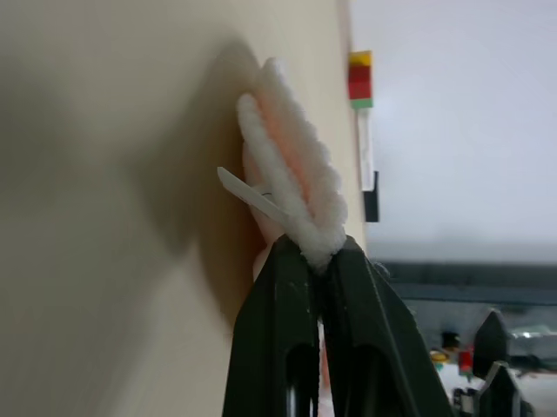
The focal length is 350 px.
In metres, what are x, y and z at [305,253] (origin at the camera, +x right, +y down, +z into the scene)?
(0.006, 0.010, 0.077)

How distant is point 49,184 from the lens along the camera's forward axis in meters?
0.062

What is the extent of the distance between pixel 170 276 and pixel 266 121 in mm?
58

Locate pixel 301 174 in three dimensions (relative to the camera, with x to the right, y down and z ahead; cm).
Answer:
(0.7, -1.0, 9.4)

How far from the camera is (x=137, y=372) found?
0.244 feet

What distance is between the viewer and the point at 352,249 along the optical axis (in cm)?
7.5

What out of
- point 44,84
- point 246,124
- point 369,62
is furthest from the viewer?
point 369,62

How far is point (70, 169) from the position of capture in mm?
65

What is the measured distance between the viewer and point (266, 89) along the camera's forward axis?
11.8cm

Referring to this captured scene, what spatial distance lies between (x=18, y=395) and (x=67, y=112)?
51 millimetres

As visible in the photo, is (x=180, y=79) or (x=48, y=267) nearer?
(x=48, y=267)

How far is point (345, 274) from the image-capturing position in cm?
7.0

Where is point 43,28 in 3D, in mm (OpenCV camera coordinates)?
(-42, -32, 60)

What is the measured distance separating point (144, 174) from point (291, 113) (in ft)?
0.167

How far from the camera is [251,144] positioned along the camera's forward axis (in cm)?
10.3

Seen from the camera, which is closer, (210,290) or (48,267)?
(48,267)

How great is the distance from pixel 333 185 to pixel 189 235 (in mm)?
41

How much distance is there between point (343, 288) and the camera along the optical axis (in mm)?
67

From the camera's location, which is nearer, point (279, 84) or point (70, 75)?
point (70, 75)

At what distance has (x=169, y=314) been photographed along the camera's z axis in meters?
0.084

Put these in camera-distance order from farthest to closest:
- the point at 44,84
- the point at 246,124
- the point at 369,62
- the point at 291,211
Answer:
the point at 369,62 → the point at 246,124 → the point at 291,211 → the point at 44,84

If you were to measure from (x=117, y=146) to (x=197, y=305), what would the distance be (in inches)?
1.89

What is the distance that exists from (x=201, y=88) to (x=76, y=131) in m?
0.042
